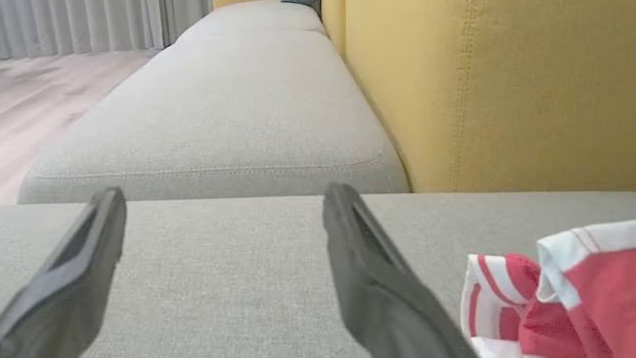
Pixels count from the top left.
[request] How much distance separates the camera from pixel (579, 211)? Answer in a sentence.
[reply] In this image, the depth of pixel (579, 211) is roughly 460 mm.
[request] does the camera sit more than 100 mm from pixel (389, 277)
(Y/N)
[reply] N
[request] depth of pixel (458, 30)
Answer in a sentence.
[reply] The camera's distance to pixel (458, 30) comes out to 562 mm.
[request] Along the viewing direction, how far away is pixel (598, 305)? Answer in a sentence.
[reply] Pixel (598, 305) appears at a camera distance of 193 mm.
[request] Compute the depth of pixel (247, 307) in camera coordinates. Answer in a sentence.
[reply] In this image, the depth of pixel (247, 307) is roughly 310 mm.
